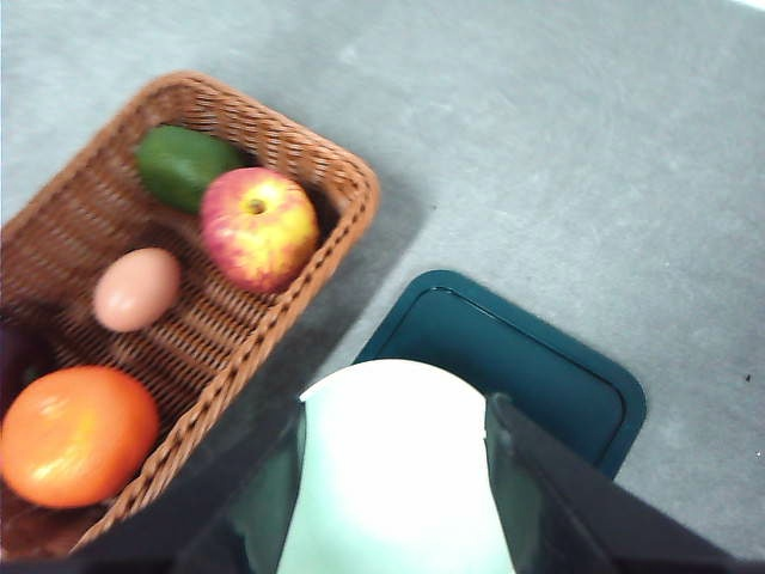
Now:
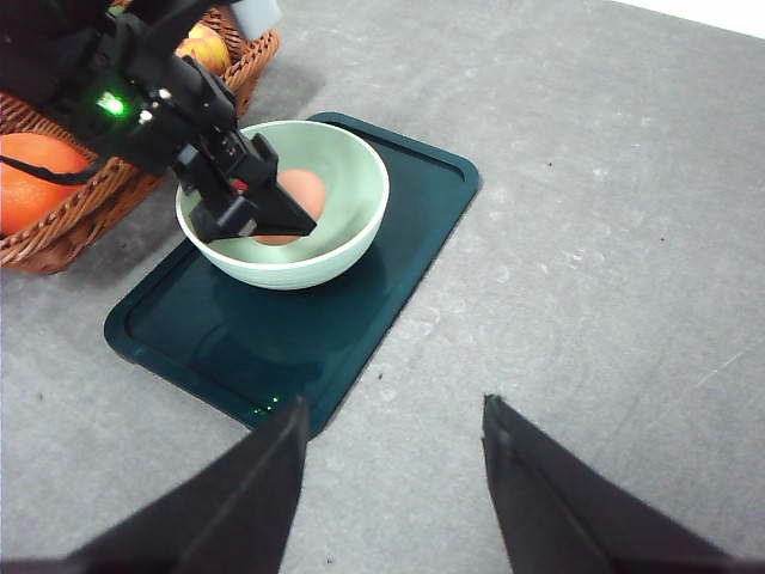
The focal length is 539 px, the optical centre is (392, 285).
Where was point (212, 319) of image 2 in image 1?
out of view
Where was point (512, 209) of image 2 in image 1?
[689, 461]
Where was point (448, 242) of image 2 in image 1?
hidden
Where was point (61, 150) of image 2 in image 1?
[111, 397]
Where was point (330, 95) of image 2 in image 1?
[441, 228]
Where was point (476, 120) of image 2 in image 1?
[642, 284]
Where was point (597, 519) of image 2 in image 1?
on the gripper
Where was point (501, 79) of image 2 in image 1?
[681, 206]
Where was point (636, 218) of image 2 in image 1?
out of view
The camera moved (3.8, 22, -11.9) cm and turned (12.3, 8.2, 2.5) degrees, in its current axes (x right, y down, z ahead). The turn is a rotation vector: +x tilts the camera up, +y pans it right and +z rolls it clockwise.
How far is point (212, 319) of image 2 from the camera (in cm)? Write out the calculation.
Match in image 1: out of view, so can't triangulate
Depth by eye ≈ 35.9 cm
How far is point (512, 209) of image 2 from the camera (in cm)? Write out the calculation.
Match in image 1: (689, 461)
Lens distortion: small
Without the rotation = (689, 461) rotated by (-12.3, -8.2, -2.5) degrees = (627, 571)
Parallax in y = 571 - 209 = 362 px
Pixels from centre = 571 - 285 = 286 px
Depth = (focal length × move down - pixels from centre × move ahead) / parallax = (539 × 22 - 286 × (-11.9)) / 362 = (11858 - (-3403.4)) / 362 = 15261.4 / 362 = 42.2 cm
